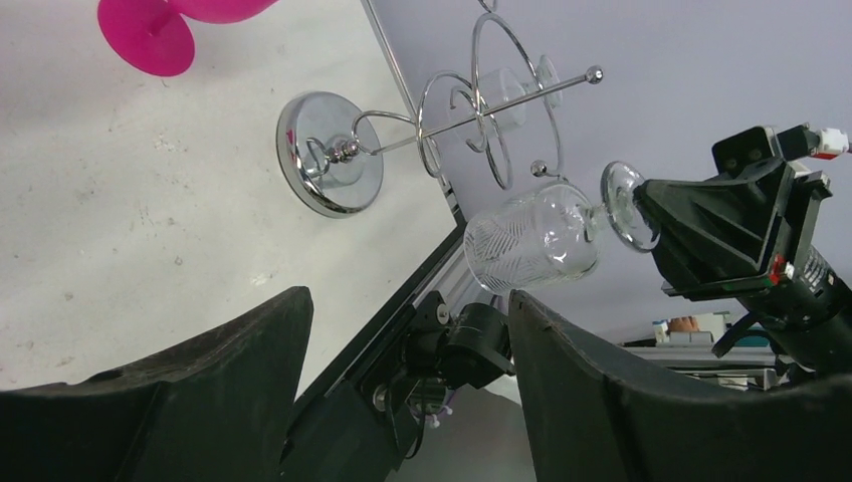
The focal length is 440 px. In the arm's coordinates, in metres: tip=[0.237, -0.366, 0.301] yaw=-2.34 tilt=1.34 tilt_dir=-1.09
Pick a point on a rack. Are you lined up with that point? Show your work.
Rack: at (333, 150)
Spot straight below the gripper: (100, 334)
Error right in the image ≈ 0.175 m
Error up in the image ≈ 0.220 m
Image right, in the arm's axes = (cos(yaw), sin(yaw)) = (cos(-2.34), sin(-2.34)) = (-0.696, -0.718)
Image up, in the arm's axes = (-sin(yaw), cos(yaw)) = (0.718, -0.696)
Move = error right × image right + error up × image up = 0.175 × (-0.696, -0.718) + 0.220 × (0.718, -0.696) = (0.036, -0.279) m
New position = tip + move = (0.237, -0.366) + (0.036, -0.279) = (0.273, -0.645) m
Length of the move = √(0.036² + (-0.279)²) = 0.281 m
Lined up (within 0.02 m)? 0.281 ≥ 0.02, so no
